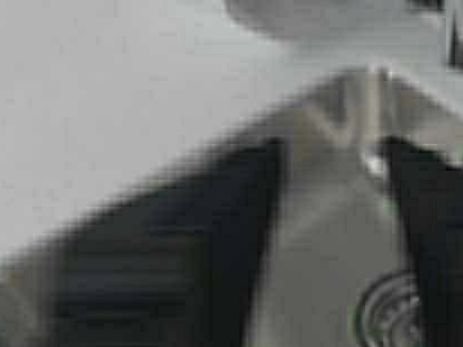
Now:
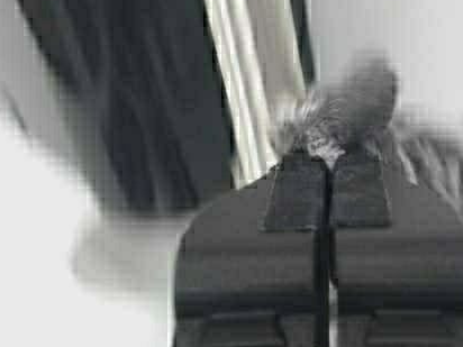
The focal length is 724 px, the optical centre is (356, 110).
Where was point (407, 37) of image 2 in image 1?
out of view
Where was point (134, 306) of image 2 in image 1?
[270, 42]
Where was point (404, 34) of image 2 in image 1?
out of view
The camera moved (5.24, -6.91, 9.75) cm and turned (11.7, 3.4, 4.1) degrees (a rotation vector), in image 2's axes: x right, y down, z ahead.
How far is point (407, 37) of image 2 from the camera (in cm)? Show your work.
In image 1: out of view, so can't triangulate
Estimated depth ~ 36.3 cm
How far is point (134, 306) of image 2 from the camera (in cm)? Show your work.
In image 1: (270, 42)
Lens distortion: small
Corrected for the turn = (270, 42) rotated by (-11.7, -3.4, -4.1) degrees = (226, 198)
Disparity in y = 198 - 306 = -108 px
Pixels from centre = 198 - 110 = 88 px
Depth = (focal length * move down - pixels from centre * move ahead) / disparity = (724 * (-6.91) - 88 * 9.75) / (-108) = (-5002.84 - 858) / (-108) = -5860.84 / (-108) = 54.3 cm
